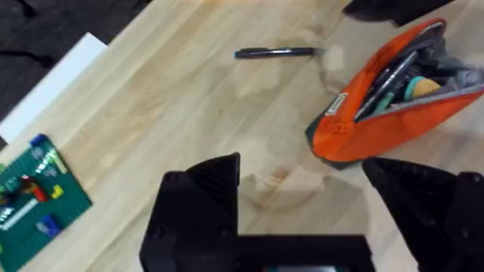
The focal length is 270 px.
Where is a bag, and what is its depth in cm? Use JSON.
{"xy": [393, 113], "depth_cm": 32.1}
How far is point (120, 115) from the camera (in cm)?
46.5
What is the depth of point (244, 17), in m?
0.49
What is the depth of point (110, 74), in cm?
49.1
